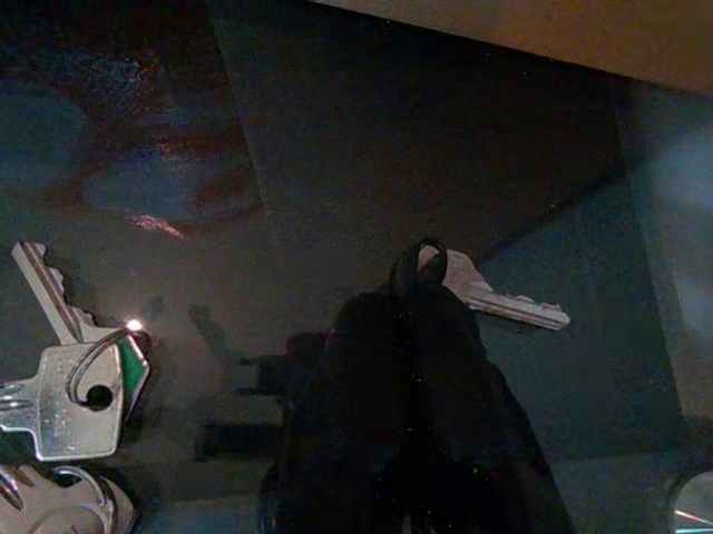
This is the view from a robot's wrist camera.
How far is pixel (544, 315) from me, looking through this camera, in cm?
12.3 centimetres
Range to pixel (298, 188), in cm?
12.6 centimetres
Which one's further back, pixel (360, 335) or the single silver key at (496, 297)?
The single silver key at (496, 297)
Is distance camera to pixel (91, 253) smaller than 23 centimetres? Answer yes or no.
Yes
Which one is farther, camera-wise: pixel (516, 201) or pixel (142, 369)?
Pixel (516, 201)
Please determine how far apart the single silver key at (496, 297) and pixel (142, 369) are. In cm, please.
9.1 centimetres
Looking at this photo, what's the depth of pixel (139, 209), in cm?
11.9 centimetres
